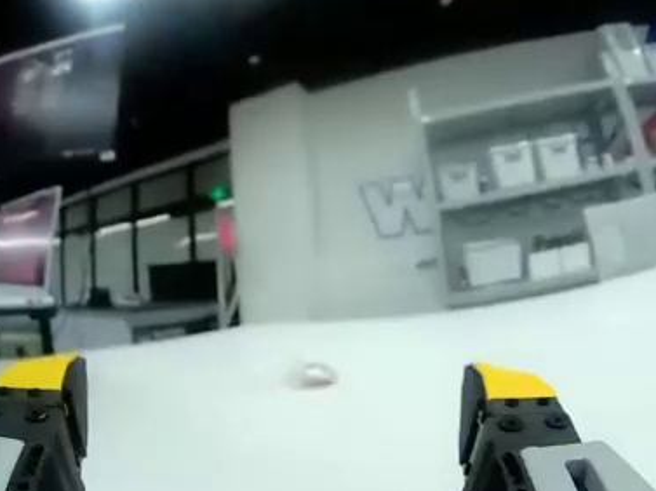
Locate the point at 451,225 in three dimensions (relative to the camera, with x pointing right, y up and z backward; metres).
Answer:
(0.957, 0.131, -2.730)

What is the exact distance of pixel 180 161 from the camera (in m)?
3.694

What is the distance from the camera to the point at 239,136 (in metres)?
3.088

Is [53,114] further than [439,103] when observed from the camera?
No

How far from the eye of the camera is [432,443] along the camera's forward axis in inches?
11.23

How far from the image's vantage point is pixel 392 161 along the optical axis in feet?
9.754

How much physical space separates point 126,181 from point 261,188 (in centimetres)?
222.4

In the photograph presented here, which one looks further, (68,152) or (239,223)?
(239,223)

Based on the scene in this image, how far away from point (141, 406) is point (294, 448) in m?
0.227

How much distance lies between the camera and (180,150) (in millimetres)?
3625

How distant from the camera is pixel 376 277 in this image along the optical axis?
2.914 m

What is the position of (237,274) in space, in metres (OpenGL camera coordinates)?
(-0.733, -0.244, -2.954)

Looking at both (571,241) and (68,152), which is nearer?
(68,152)

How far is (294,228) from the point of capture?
2888mm

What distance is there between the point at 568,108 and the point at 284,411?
2783 millimetres

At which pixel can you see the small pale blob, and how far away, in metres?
(312, 375), 0.506 metres

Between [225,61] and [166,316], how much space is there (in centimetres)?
219.0

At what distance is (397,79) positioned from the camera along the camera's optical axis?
301.6 centimetres
